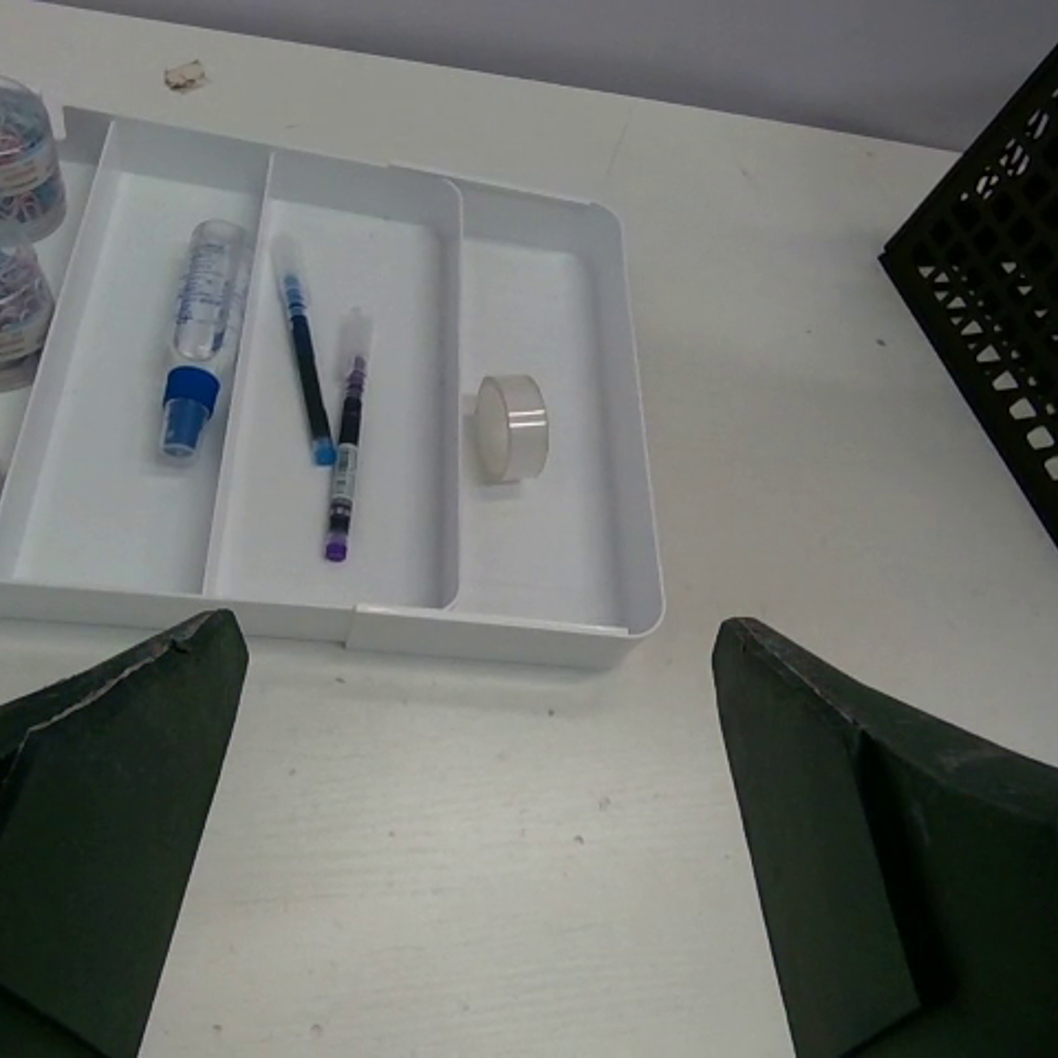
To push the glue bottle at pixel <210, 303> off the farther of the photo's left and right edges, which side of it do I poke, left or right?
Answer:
left
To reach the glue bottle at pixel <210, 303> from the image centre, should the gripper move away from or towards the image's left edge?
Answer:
towards
